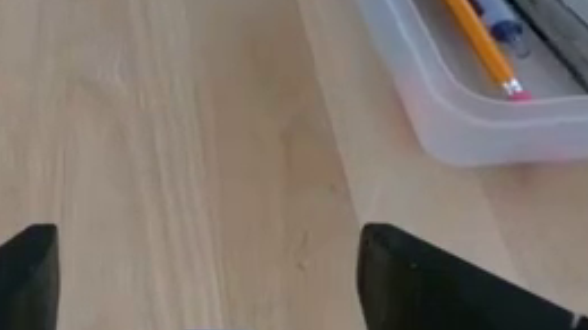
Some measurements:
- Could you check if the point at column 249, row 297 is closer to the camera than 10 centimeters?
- no
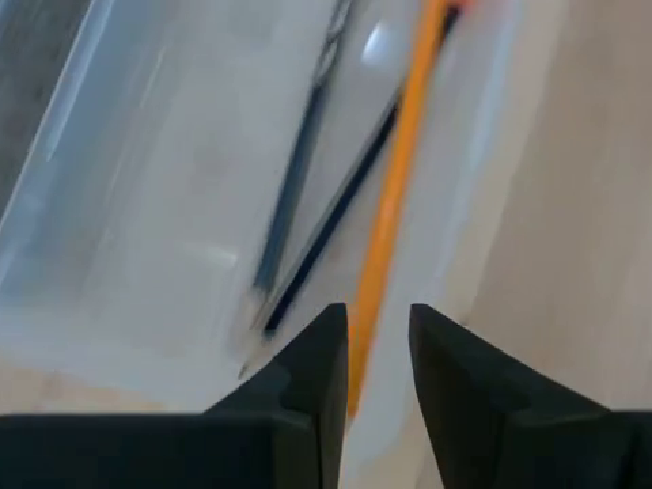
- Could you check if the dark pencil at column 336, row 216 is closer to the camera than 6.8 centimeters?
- no
